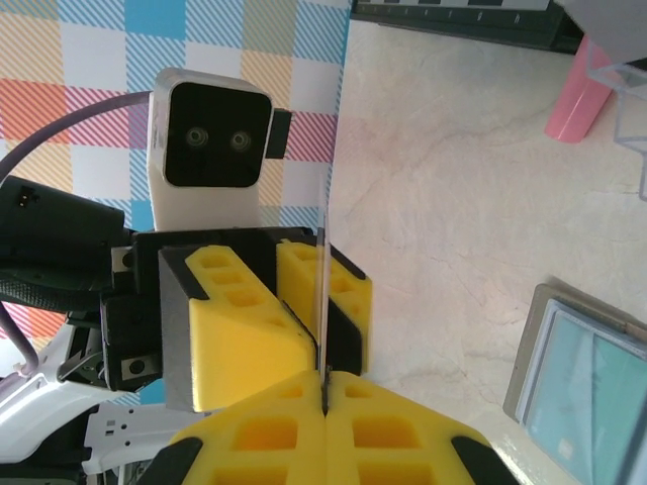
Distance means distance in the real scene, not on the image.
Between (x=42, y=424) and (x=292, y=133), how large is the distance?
549mm

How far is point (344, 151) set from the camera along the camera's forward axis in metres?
0.64

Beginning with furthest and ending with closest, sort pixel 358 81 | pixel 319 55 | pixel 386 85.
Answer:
1. pixel 319 55
2. pixel 358 81
3. pixel 386 85

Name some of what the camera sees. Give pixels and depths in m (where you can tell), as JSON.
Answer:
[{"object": "card holder", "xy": [581, 373], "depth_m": 0.228}, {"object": "held card", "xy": [324, 283]}]

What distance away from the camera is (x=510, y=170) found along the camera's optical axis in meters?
0.30

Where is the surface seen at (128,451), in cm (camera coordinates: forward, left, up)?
(42.4, 20.5, -22.4)

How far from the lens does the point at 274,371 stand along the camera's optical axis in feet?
0.36

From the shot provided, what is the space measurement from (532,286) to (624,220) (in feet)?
0.25

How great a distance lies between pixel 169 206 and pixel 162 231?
0.049 ft

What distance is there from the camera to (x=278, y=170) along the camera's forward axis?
72.7 centimetres

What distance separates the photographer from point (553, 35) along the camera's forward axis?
21.3cm

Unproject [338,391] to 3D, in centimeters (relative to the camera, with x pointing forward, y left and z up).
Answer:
(7.8, -0.4, -2.9)

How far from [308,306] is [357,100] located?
0.51m

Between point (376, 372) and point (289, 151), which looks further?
point (289, 151)

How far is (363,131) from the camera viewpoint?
1.868 feet

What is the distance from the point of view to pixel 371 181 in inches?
21.30

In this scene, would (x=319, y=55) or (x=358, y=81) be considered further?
(x=319, y=55)

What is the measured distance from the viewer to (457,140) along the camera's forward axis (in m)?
0.36
